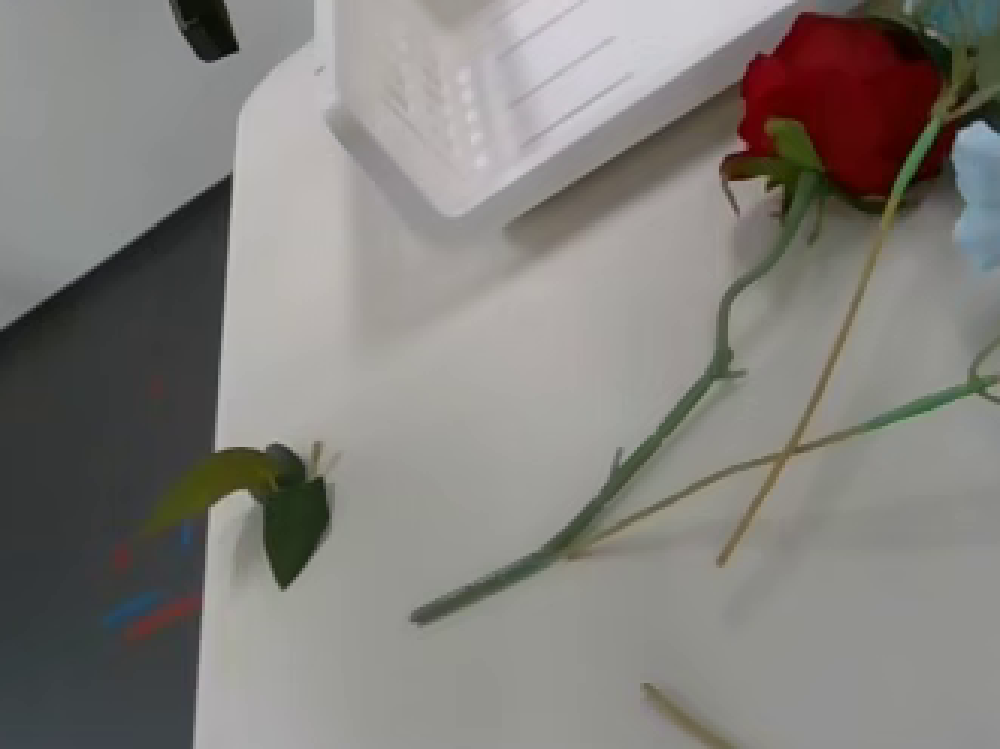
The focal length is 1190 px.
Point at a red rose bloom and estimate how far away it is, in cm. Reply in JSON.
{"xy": [862, 104], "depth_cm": 45.5}
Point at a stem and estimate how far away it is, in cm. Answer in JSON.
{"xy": [808, 185], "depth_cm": 48.7}
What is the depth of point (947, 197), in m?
0.457
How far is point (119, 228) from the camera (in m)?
3.005
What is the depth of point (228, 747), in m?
0.506
